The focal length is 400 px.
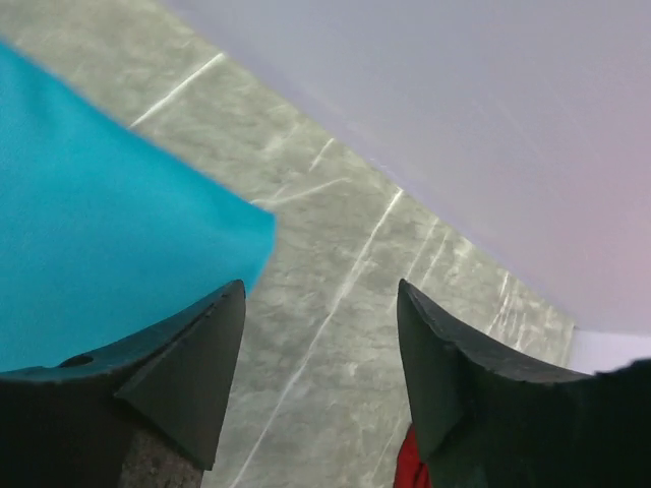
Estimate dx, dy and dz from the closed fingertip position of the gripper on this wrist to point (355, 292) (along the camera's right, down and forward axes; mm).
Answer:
(20, 14, 112)

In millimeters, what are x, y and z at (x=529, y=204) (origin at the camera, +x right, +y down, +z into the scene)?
(135, -26, 275)

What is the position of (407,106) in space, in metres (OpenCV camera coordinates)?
(0.040, -0.075, 0.219)

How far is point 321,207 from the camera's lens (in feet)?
0.813

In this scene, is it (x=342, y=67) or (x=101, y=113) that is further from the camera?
(x=342, y=67)

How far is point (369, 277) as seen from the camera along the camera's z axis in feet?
0.883

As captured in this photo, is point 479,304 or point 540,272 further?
point 540,272

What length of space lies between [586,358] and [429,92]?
435mm

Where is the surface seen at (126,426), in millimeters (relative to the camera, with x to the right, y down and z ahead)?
(-35, 31, 66)

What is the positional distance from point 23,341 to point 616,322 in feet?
1.711

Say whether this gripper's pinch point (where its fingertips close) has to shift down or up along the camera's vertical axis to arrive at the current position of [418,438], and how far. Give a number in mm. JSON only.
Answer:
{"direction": "down", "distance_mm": 38}

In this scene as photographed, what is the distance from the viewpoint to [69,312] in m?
0.154

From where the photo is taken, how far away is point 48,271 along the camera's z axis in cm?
15.2

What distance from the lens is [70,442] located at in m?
0.057

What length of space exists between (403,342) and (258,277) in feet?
0.344

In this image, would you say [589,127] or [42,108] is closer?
[42,108]

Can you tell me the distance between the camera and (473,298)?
0.344 metres

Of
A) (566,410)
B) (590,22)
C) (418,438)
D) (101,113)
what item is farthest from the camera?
(101,113)

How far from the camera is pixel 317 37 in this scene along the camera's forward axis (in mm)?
192

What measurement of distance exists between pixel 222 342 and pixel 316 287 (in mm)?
124

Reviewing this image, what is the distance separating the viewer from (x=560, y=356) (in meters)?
0.446

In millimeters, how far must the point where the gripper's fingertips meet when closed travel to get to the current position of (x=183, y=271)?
73

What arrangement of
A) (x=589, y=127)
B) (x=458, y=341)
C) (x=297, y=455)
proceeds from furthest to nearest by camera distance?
(x=297, y=455), (x=589, y=127), (x=458, y=341)

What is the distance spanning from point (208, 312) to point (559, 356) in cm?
45.4

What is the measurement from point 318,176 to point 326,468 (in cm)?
17.6

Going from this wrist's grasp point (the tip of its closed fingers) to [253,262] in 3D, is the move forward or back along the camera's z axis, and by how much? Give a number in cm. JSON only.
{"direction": "forward", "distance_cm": 5.9}

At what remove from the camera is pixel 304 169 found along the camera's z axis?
0.241 metres
